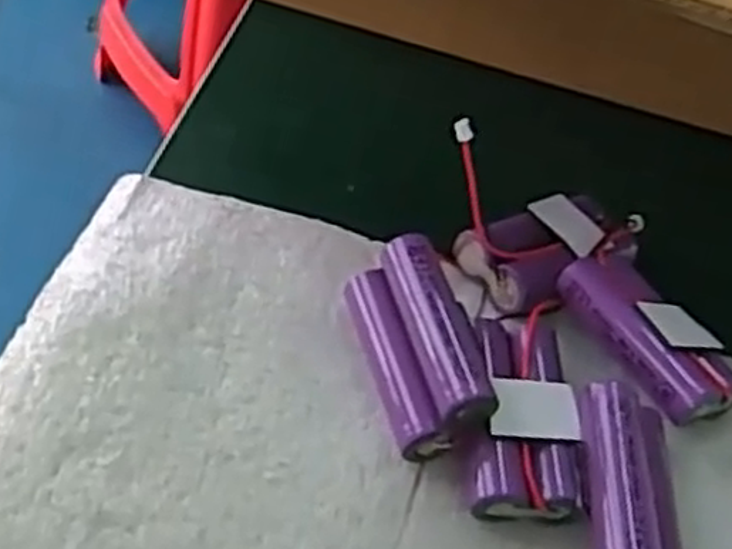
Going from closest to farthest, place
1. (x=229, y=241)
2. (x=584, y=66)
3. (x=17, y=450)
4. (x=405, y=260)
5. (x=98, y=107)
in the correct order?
(x=17, y=450) → (x=405, y=260) → (x=229, y=241) → (x=584, y=66) → (x=98, y=107)

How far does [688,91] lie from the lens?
0.444 metres

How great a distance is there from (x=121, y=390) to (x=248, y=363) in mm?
42

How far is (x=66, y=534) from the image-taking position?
0.278 meters

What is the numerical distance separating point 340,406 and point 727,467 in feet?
0.425

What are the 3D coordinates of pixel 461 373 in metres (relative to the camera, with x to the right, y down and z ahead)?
(0.028, 0.029, 0.296)

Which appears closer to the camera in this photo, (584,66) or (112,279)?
(112,279)

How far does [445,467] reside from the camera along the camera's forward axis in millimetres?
313

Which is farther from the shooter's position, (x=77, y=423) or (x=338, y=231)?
(x=338, y=231)

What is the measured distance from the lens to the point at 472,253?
0.368 metres

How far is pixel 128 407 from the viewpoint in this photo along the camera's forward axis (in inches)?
12.26

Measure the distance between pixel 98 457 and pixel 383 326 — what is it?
0.321 ft

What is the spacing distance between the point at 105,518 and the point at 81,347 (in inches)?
2.44

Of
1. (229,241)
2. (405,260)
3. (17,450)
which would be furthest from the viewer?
(229,241)

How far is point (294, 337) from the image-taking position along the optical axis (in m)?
0.338

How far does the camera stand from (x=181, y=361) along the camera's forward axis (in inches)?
12.88

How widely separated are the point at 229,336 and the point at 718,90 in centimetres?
24.2

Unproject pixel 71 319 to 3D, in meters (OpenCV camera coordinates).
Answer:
(-0.097, 0.015, 0.332)

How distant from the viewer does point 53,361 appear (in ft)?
1.044

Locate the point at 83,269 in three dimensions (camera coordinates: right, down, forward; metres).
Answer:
(-0.098, -0.002, 0.350)

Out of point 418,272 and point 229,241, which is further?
point 229,241

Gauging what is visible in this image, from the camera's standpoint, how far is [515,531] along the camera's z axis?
306mm

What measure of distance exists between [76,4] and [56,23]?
0.061m
